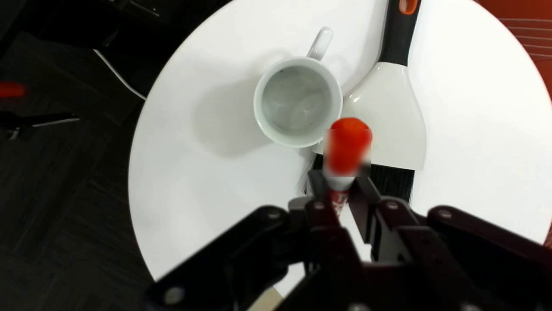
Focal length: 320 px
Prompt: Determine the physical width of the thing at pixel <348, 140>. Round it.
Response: 0.02 metres.

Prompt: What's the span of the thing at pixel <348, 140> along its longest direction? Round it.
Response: 0.03 metres.

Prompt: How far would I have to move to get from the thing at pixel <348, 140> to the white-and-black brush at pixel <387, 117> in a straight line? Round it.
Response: 0.31 metres.

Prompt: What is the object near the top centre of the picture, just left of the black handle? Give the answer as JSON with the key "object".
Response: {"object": "white mug"}

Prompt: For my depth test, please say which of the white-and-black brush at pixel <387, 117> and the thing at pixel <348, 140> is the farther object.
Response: The white-and-black brush.

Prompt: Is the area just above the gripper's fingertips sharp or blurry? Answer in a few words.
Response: Blurry, from motion

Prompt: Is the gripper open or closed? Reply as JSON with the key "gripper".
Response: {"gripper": "closed"}

